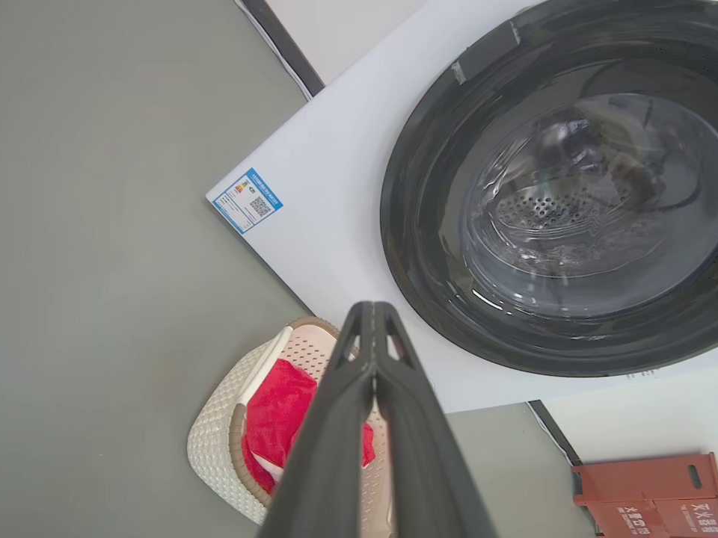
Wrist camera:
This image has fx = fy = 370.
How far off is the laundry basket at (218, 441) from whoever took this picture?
Somewhere near 39 centimetres.
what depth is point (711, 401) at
115 centimetres from the camera.
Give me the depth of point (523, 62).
I'd estimate 34 centimetres.
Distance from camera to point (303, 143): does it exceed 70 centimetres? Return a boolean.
False
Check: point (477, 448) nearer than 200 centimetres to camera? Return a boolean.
True
